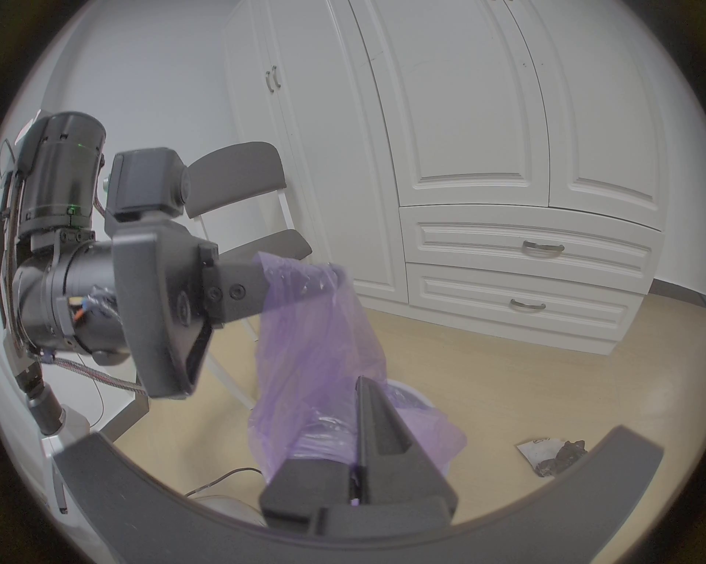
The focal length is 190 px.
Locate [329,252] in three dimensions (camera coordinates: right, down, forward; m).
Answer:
(-0.102, -0.134, 0.821)

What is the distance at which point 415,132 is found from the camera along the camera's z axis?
0.40 meters

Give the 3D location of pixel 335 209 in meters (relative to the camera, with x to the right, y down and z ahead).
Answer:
(-0.062, -0.271, 0.676)

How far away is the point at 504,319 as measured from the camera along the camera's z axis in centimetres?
50.4

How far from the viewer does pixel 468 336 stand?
600mm

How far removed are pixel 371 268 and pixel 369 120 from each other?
500mm

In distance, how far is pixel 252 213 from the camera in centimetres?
95.9

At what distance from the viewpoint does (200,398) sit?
55.8cm

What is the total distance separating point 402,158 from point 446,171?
12.4 cm

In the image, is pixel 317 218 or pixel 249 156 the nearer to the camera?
pixel 249 156

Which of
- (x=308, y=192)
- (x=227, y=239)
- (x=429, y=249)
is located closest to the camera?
(x=429, y=249)

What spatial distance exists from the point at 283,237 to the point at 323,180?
26.9cm

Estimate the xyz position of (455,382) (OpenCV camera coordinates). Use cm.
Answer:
(30.1, 28.9, 47.6)

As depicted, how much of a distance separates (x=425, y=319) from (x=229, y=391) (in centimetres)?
81.4

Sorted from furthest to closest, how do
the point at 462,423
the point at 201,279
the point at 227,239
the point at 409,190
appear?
1. the point at 227,239
2. the point at 409,190
3. the point at 462,423
4. the point at 201,279

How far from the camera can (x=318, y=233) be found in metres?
0.80

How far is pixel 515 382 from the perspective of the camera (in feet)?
1.33

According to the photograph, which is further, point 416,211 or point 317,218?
point 317,218

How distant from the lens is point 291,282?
0.09m

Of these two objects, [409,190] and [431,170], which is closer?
[431,170]

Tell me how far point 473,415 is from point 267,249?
68.3 centimetres

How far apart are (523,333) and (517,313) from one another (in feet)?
0.32

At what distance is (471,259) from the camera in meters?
0.48
